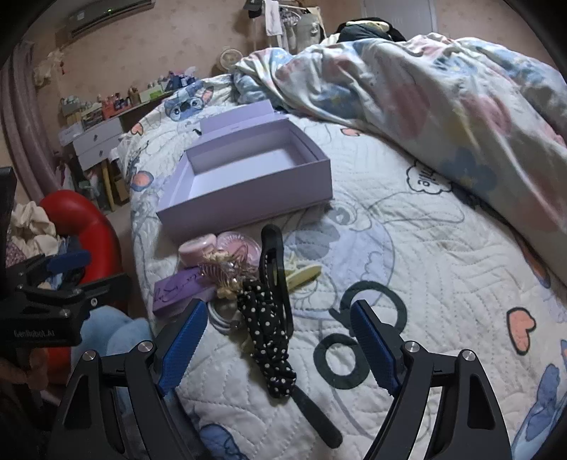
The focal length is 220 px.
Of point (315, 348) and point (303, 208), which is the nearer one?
point (315, 348)

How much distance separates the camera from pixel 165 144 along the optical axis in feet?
1.81

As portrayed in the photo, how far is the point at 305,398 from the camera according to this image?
0.13m

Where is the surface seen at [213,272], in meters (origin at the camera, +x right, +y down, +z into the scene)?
(-0.060, 0.027, 0.189)

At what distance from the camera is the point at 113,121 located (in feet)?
3.26

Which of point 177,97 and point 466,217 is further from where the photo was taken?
point 177,97

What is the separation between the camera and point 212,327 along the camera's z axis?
7.19 inches

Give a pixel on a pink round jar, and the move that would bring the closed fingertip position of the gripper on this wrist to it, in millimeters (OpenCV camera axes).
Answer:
(197, 250), offset (-89, -27, 93)

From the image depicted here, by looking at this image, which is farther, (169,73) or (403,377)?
(169,73)

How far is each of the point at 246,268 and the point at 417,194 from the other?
265 millimetres

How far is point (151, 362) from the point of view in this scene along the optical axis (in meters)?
0.06

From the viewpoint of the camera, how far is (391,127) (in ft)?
1.16

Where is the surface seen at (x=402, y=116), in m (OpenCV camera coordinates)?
(0.236, -0.241, 0.321)

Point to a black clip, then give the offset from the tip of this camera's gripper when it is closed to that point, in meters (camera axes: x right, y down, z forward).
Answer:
(272, 261), offset (-0.008, -0.019, 0.065)

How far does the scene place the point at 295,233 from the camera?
256 millimetres

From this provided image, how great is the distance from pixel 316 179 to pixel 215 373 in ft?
0.75

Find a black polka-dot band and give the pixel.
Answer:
[268,339]

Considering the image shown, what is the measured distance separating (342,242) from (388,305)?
0.09m

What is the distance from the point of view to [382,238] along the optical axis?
23.8 centimetres

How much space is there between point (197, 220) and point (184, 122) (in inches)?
24.51
